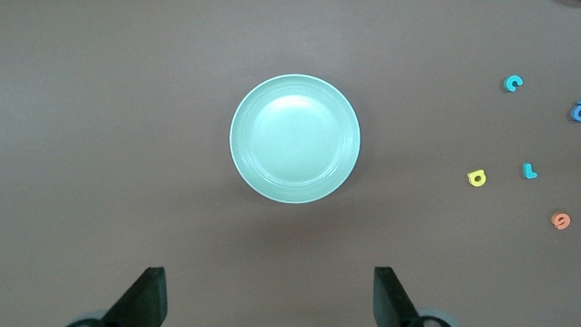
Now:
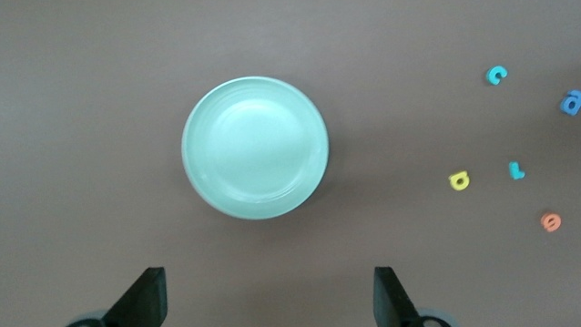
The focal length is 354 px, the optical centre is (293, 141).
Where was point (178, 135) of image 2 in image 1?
[224, 124]
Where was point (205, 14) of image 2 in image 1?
[255, 18]
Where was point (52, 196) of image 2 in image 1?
[106, 175]
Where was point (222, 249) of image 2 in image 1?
[257, 231]
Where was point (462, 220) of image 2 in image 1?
[478, 215]
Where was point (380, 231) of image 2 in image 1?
[402, 222]
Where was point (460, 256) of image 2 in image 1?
[475, 249]
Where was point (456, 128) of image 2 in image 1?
[475, 130]
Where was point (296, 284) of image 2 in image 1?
[323, 268]
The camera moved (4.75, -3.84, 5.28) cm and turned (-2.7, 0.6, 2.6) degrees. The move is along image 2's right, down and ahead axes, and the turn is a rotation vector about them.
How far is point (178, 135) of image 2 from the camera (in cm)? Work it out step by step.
In image 1: (224, 124)
Lens distortion: small
With the camera's turn undone = (224, 124) rotated by (2.7, -0.6, -2.6) degrees = (219, 110)
Disparity in x = 219 − 178 = 41 px
Pixels from centre = 219 − 293 = -74 px
Depth = (focal length × move right − pixels from centre × move ahead) ÷ disparity = (354 × 4.75 − (-74) × 5.28) ÷ 41 = (1681.5 − (-390.72)) ÷ 41 = 2072.22 ÷ 41 = 50.5 cm
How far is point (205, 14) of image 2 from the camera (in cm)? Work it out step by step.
In image 1: (255, 18)
Lens distortion: small
With the camera's turn undone = (255, 18) rotated by (2.7, -0.6, -2.6) degrees = (245, 1)
Disparity in x = 245 − 205 = 40 px
Pixels from centre = 245 − 293 = -48 px
Depth = (focal length × move right − pixels from centre × move ahead) ÷ disparity = (354 × 4.75 − (-48) × 5.28) ÷ 40 = (1681.5 − (-253.44)) ÷ 40 = 1934.94 ÷ 40 = 48.4 cm
